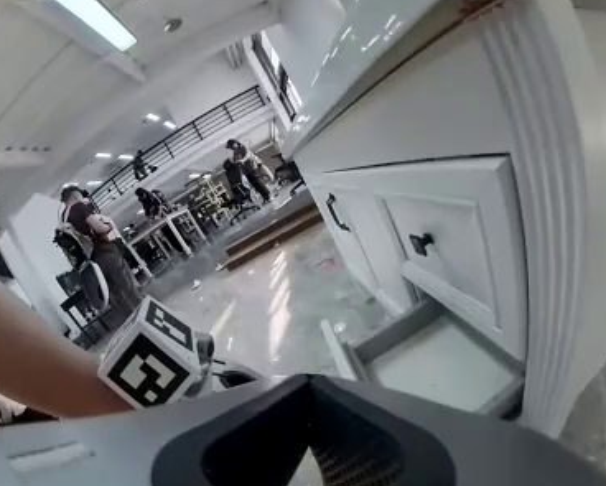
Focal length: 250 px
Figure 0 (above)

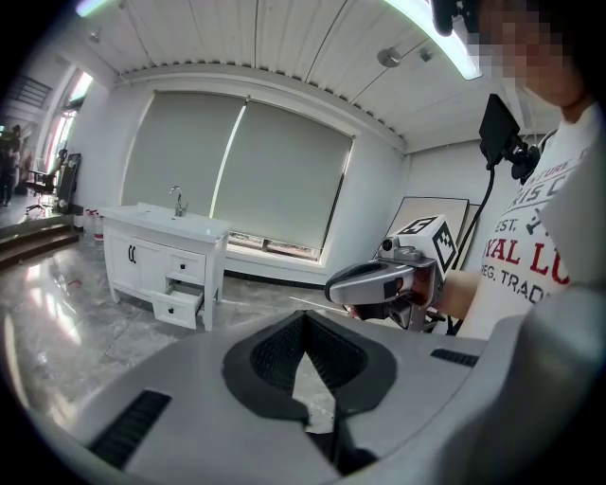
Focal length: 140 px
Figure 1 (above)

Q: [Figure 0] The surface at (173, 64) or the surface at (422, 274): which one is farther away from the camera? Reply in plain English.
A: the surface at (173, 64)
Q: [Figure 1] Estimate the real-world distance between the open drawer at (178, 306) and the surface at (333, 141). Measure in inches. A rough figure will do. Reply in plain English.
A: approx 110 in
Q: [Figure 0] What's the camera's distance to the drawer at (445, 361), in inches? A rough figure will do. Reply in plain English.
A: I'd say 15 in.
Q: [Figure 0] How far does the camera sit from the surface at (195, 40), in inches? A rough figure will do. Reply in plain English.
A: Somewhere near 112 in.
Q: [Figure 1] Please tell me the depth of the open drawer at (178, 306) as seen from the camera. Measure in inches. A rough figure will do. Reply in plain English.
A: About 27 in.
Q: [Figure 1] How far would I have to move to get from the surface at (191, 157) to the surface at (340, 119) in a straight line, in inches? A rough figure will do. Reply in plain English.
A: They're about 93 in apart.
